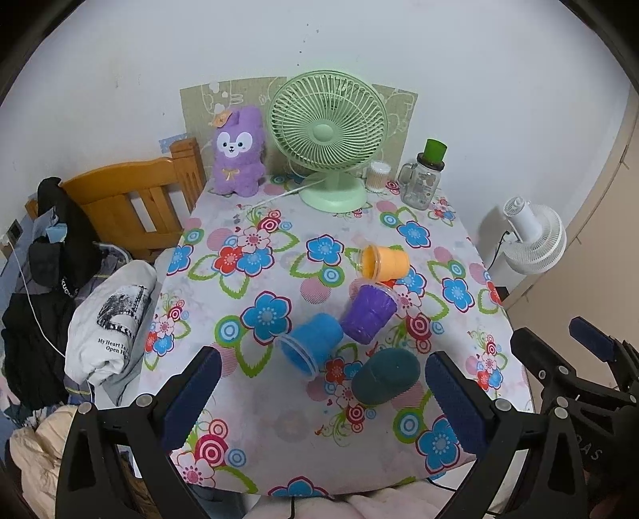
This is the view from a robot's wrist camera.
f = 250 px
extra depth of pixel [499, 281] over the blue cup at [310, 344]: 951 millimetres
the orange cup at [385, 262] / the purple plush toy at [239, 152] distance: 414 millimetres
range delta the wooden chair at [132, 200] minus the dark teal cup at [385, 381]: 374 millimetres
depth of the green lid at [435, 151]: 477 millimetres
the orange cup at [385, 262] z-depth: 404 millimetres
the small jar at [378, 174] camera depth: 585 millimetres
